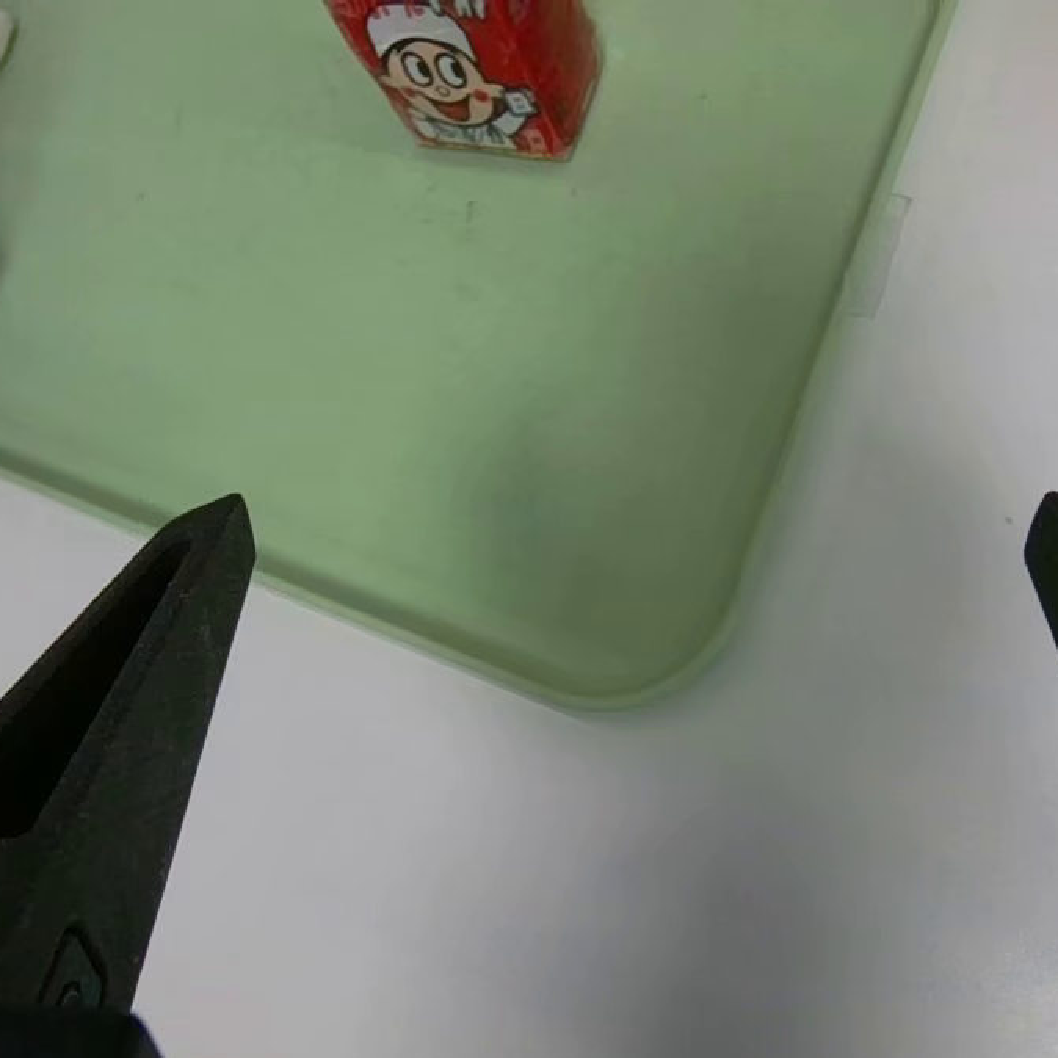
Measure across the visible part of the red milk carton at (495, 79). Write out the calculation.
Real size ≈ 5.7 cm
Opposite edges: (376, 79), (594, 79)
Size in the image = 594 − 376 = 218 px
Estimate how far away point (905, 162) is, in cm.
24.6
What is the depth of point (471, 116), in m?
0.261
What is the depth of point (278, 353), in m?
0.296
